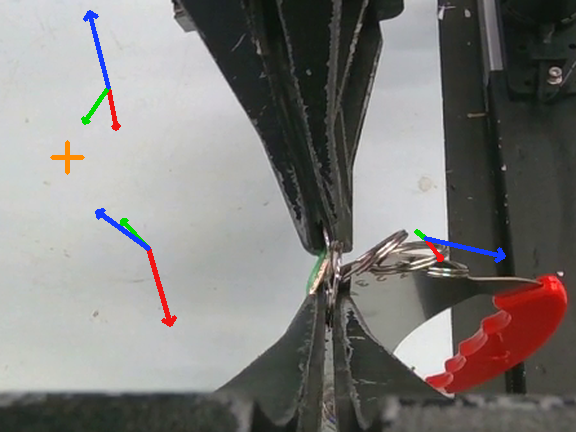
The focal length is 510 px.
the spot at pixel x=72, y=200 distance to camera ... 42.0 centimetres
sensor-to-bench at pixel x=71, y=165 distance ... 43.9 centimetres
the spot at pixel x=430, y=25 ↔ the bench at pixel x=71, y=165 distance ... 33.7 centimetres
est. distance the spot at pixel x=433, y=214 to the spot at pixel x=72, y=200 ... 28.3 centimetres
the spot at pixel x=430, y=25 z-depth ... 45.9 centimetres
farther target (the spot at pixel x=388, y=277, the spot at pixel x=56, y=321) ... The spot at pixel x=56, y=321
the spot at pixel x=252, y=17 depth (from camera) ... 12.5 centimetres
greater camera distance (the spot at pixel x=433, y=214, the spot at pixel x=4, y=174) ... The spot at pixel x=4, y=174
